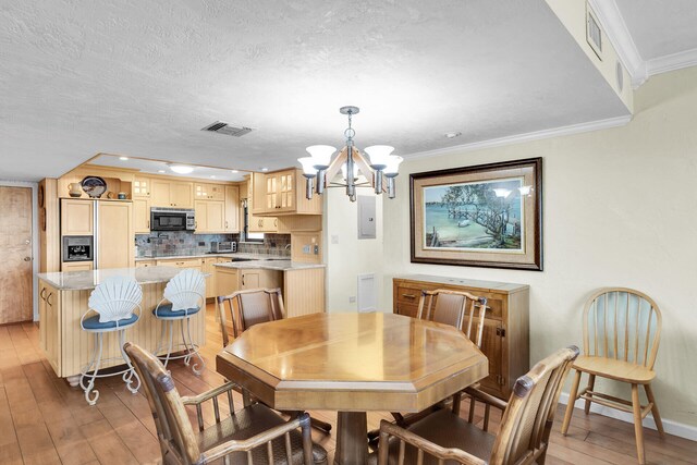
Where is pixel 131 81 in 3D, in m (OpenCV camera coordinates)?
(-1.13, -0.79, 1.99)

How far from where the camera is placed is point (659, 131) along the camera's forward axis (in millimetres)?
2568

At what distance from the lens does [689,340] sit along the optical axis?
2477 millimetres

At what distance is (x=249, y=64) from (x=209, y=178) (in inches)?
218

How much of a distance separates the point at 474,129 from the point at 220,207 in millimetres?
5532

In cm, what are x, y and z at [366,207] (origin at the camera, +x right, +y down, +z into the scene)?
(27, -37, 568)

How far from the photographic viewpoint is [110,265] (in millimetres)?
5703

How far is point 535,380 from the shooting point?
1148 millimetres

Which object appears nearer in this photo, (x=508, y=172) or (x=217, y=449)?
(x=217, y=449)

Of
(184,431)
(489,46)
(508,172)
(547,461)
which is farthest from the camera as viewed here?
(508,172)

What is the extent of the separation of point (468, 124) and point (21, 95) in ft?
9.38

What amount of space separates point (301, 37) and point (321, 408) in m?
1.45

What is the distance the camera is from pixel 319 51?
1666mm

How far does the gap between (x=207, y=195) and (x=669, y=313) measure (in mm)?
6751

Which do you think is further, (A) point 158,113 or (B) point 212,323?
(B) point 212,323

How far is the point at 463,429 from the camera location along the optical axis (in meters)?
1.68

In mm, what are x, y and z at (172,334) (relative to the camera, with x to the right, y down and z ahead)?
(-1810, 1053, 3930)

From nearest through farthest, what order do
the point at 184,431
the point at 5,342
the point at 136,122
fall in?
the point at 184,431, the point at 136,122, the point at 5,342

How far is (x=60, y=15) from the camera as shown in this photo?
1.38 metres

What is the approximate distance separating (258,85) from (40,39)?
92 cm

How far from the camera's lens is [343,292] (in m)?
5.46

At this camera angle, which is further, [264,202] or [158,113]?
[264,202]

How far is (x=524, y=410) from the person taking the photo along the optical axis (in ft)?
3.91
